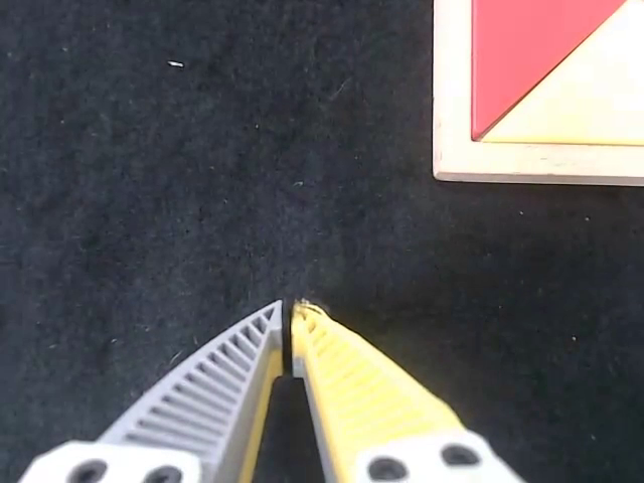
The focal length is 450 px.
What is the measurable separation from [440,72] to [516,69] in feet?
0.077

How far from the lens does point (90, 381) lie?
0.484 ft

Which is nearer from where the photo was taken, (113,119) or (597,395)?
(597,395)

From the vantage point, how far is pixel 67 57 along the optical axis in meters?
0.169

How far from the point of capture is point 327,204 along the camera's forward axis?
14.9 cm

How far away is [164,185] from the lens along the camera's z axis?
156 millimetres

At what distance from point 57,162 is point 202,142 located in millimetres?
53

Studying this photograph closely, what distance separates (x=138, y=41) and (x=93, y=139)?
0.040 metres

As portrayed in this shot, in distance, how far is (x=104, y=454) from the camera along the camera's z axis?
75mm

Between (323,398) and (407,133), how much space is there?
92 mm

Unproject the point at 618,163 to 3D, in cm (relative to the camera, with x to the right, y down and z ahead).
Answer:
(9.1, -2.3, 13.9)

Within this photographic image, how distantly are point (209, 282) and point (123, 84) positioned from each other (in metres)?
0.080

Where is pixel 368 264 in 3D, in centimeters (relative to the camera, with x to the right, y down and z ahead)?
(1.5, 0.8, 14.4)

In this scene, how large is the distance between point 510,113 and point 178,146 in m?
0.110

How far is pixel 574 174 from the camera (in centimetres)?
13.9

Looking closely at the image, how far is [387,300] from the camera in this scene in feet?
0.465

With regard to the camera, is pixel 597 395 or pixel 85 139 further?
pixel 85 139

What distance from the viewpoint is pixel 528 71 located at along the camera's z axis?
0.471ft

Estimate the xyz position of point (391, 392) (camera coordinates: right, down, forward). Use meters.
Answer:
(0.015, 0.032, 0.095)

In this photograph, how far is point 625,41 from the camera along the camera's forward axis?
0.145 meters
